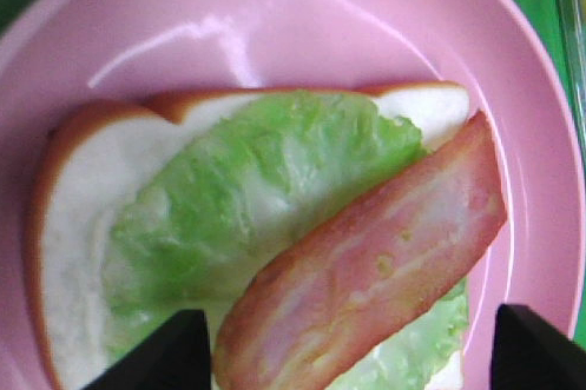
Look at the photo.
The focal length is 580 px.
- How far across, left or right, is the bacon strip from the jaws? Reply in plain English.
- Roughly 0.7 centimeters right for the bacon strip.
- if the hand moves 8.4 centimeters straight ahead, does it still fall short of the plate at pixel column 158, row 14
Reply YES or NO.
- NO.
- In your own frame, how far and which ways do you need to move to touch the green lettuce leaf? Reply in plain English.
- The green lettuce leaf is 1.7 centimeters left, 2.6 centimeters up and 4.3 centimeters forward.
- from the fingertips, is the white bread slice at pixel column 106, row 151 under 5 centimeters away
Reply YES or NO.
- NO.
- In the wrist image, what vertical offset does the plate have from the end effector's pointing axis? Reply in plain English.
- Looks like 6.3 centimeters up.
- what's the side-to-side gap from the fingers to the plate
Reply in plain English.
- Roughly 4.6 centimeters left for the plate.
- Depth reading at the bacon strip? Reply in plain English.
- About 16.3 centimeters.
